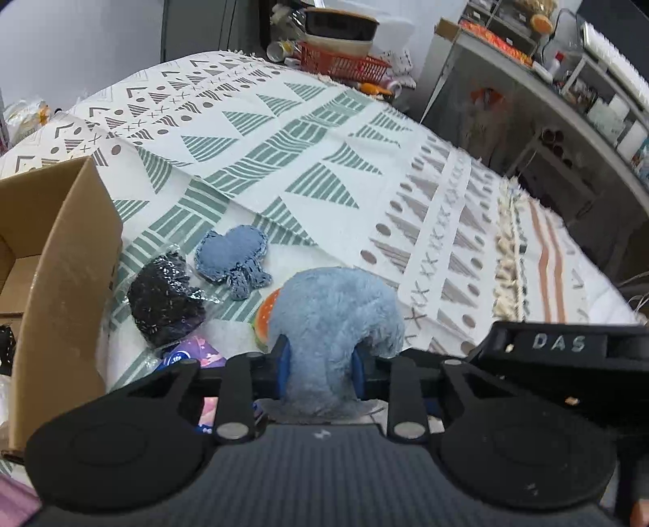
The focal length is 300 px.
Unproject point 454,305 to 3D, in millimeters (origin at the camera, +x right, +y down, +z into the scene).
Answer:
(134, 35, 281)

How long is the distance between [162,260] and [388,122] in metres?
0.433

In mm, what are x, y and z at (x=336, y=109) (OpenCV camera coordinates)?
(27, -270, 456)

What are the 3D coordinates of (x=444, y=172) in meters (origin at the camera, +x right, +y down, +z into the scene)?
(0.189, -0.150, 0.416)

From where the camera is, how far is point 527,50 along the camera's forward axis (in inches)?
19.03

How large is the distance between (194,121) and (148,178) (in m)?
0.140

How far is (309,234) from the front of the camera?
0.898 feet

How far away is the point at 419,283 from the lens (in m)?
0.285

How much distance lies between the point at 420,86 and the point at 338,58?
19.5cm

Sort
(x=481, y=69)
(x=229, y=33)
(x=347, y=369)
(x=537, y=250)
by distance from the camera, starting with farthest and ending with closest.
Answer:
(x=229, y=33)
(x=481, y=69)
(x=537, y=250)
(x=347, y=369)

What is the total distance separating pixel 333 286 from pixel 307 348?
0.034 m

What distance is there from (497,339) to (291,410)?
0.093m

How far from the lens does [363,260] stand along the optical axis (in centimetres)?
27.8

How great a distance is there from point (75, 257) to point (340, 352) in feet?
0.528

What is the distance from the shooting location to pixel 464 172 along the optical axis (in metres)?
0.437

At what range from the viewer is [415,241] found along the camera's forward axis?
0.317 meters

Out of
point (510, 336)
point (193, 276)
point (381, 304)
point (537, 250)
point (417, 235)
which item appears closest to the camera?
point (510, 336)

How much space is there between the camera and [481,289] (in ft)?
1.003

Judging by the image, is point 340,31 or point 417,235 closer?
point 417,235

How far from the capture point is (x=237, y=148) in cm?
34.3

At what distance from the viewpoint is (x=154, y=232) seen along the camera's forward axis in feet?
0.804

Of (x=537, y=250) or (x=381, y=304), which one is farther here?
(x=537, y=250)
